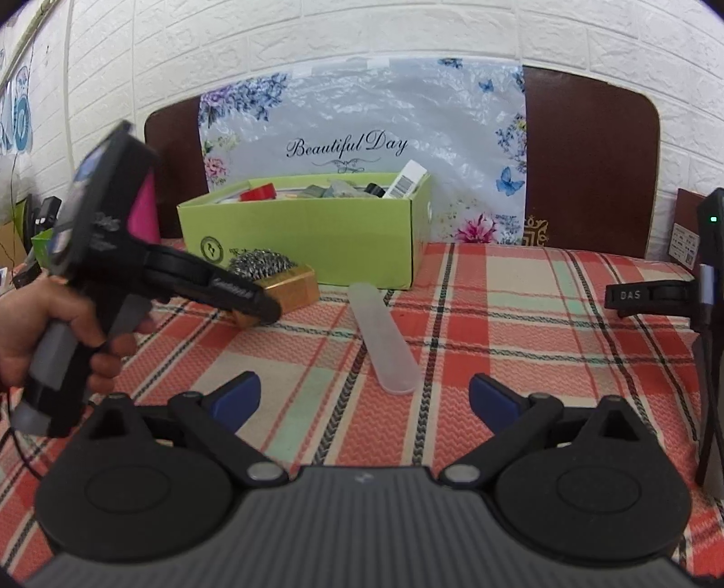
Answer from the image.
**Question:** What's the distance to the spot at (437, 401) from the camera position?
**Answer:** approx. 19.6 centimeters

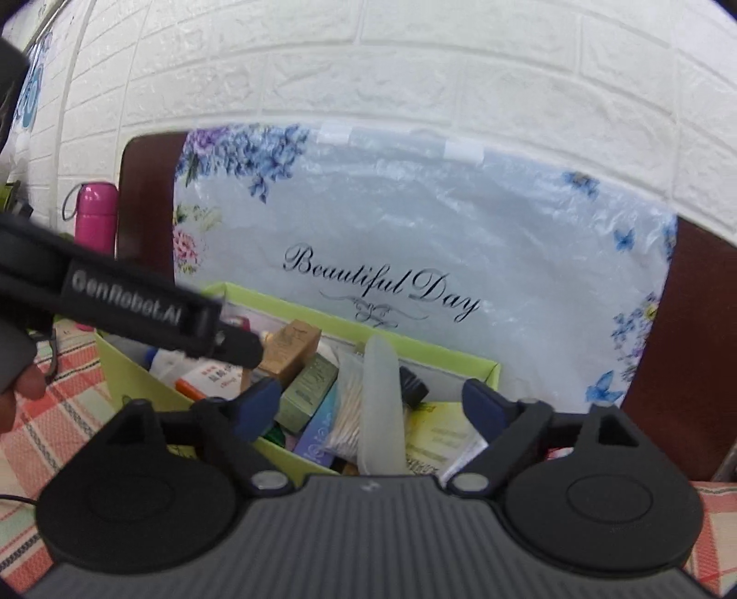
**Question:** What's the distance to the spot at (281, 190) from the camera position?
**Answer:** approx. 28.6 centimeters

